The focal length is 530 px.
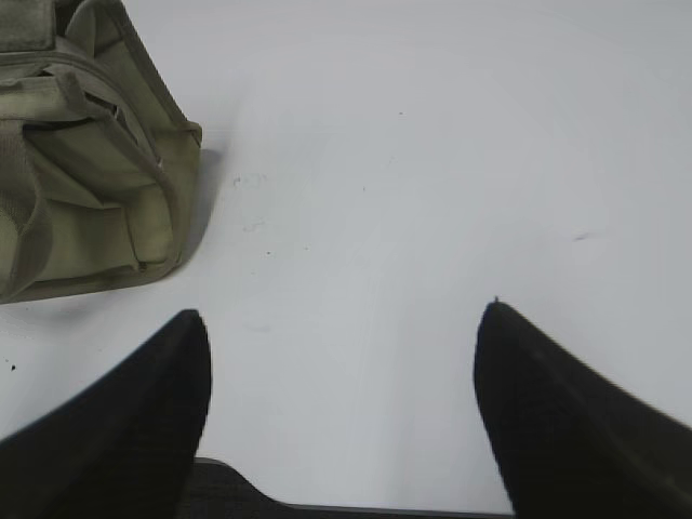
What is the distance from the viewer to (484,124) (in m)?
0.468

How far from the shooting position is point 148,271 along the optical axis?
42.9 centimetres

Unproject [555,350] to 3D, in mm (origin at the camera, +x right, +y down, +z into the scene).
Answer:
(37, 20, 96)

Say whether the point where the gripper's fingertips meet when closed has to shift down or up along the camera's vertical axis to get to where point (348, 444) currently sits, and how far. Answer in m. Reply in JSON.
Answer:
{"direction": "down", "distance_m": 0.103}

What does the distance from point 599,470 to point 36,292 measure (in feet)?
1.533

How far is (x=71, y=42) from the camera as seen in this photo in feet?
1.080

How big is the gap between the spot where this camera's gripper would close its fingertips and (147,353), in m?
0.043

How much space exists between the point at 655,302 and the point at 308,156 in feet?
0.975

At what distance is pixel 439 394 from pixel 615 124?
0.271 meters

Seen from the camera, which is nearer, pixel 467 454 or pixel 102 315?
pixel 467 454

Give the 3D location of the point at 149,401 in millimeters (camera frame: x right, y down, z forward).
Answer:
(-33, 27, 88)

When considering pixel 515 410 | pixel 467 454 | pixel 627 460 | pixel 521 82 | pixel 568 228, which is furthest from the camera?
pixel 521 82

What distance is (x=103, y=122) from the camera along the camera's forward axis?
1.053 ft

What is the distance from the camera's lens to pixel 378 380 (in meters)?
0.353

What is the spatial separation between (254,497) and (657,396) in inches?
9.77

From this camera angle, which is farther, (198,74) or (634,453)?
(198,74)

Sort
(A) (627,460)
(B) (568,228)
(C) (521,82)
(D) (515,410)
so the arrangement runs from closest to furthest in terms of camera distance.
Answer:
(A) (627,460), (D) (515,410), (B) (568,228), (C) (521,82)

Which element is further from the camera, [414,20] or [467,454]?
[414,20]

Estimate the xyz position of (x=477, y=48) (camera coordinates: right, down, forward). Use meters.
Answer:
(0.127, -0.190, 0.527)

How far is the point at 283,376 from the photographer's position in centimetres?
36.7

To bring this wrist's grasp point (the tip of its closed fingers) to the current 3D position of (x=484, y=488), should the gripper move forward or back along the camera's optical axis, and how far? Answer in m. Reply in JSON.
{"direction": "forward", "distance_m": 0.185}

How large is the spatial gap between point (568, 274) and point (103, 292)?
36.2 centimetres

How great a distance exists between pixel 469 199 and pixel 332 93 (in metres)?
0.191

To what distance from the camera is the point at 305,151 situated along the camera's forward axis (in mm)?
489

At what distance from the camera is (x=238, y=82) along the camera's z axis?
0.566m

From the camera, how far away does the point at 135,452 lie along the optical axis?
8.3 cm

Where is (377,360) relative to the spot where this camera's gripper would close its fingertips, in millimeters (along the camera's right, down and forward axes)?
(21, 57, 240)
